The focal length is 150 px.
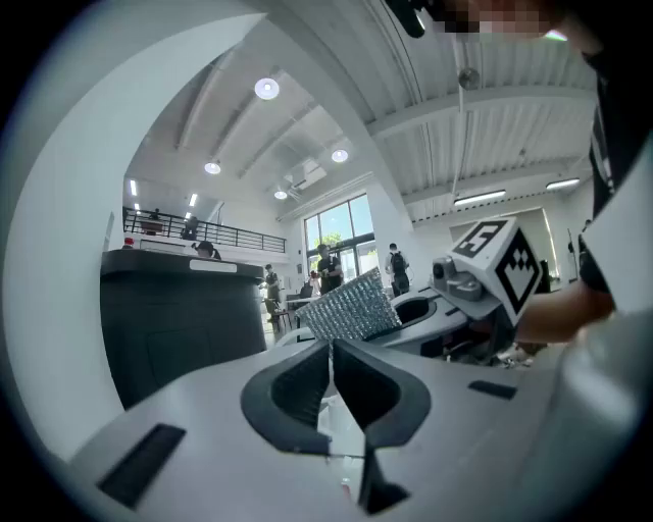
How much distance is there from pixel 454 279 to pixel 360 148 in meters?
1.971

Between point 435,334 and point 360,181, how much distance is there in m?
6.329

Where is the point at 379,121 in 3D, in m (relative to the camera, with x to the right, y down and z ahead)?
(0.591, -1.589, 1.346)

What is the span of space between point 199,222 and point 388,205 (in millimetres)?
7458

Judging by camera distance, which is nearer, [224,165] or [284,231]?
[224,165]

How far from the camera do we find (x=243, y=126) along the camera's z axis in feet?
11.133

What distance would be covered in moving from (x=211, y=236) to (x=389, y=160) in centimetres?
678.6

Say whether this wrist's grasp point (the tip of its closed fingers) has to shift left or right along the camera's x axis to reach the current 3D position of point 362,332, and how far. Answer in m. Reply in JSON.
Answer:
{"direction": "right", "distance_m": 0.025}

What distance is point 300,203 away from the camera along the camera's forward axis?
6.964 metres

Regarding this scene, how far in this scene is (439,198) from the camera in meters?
2.876

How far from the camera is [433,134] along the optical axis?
1.445 metres

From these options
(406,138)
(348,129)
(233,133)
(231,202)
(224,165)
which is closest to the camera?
(348,129)

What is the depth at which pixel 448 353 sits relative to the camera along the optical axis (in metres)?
0.095

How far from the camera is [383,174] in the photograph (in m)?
2.028

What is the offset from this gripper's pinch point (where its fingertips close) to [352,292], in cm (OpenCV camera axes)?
(1.5, -2.4, 2.7)

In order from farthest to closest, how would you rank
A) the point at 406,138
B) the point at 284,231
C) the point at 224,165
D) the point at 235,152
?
the point at 284,231 → the point at 224,165 → the point at 235,152 → the point at 406,138

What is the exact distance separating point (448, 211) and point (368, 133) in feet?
12.968

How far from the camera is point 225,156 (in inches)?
170.76

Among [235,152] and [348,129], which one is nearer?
[348,129]

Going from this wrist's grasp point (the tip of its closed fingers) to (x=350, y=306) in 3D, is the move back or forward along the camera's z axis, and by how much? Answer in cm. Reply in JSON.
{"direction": "forward", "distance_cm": 2.6}

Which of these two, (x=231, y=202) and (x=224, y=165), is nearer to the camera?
(x=224, y=165)

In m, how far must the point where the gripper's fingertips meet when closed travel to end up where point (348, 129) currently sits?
1.824

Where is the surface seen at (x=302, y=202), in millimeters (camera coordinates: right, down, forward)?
(-1157, -2728, 6871)

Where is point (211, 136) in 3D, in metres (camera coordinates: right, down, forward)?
(-3.672, -3.967, 3.361)

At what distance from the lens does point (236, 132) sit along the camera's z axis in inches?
137.68

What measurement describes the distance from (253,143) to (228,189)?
230.5cm

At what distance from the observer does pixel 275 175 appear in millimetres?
5814
